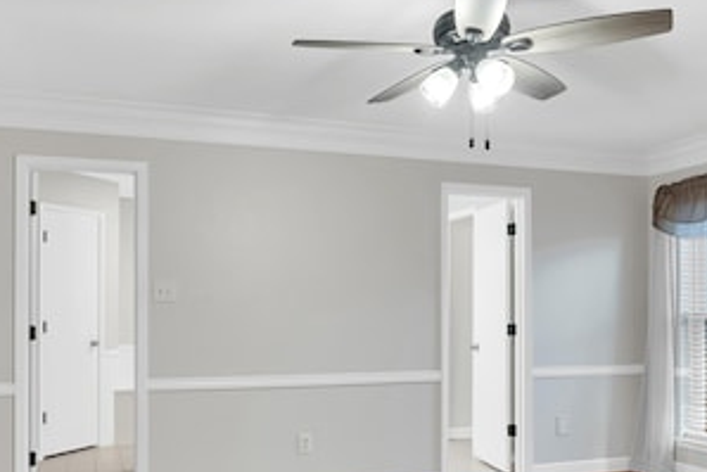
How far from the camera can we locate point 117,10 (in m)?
3.06

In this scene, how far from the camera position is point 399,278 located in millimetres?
5056

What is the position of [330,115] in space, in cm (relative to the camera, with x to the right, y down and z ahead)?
(-15, -72, 464)

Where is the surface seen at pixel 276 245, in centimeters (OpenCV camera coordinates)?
(-50, 7, 474)

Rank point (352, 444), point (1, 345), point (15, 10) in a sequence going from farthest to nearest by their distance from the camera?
1. point (352, 444)
2. point (1, 345)
3. point (15, 10)

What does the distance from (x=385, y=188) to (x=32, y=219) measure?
2.26 metres

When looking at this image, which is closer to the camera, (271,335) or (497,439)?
(271,335)

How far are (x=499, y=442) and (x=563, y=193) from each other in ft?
6.33

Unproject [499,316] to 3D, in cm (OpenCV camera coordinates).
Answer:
(111, 64, 569)

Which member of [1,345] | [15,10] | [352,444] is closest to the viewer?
[15,10]

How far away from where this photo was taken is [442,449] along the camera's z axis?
5.00 meters

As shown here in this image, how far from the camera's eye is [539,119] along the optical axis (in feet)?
15.7

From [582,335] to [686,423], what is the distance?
0.96 m

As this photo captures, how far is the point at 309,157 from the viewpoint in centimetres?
489

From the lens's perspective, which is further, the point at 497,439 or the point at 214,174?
the point at 497,439

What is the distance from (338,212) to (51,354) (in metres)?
2.66

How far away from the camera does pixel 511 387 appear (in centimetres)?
547

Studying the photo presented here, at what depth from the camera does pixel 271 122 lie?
15.5ft

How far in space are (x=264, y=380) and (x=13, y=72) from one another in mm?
2262

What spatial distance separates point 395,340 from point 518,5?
99.5 inches

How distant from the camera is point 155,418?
170 inches

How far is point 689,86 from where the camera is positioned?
417 centimetres

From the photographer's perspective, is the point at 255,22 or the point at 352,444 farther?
the point at 352,444
